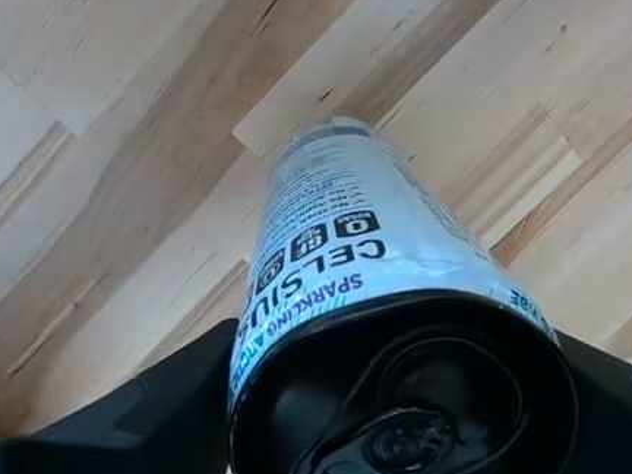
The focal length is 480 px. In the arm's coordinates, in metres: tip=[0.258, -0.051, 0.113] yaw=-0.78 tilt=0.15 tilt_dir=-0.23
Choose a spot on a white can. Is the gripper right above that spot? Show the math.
White can: at (353, 271)
Going straight down, the gripper lands at: (370, 342)
Gap right in the image ≈ -0.009 m
Gap up in the image ≈ 0.026 m
Image right, in the arm's axes = (cos(yaw), sin(yaw)) = (cos(-0.78), sin(-0.78)) = (0.711, -0.703)
Image up, in the arm's axes = (-sin(yaw), cos(yaw)) = (0.703, 0.711)
Move = gap right * image right + gap up * image up = -0.009 * (0.711, -0.703) + 0.026 * (0.703, 0.711) = (0.012, 0.025) m
New position = tip + move = (0.258, -0.051) + (0.012, 0.025) = (0.270, -0.026) m
Length of the move = sqrt(0.012^2 + 0.025^2) = 0.028 m
Lined up (within 0.02 m)? 0.028 >= 0.02, so no
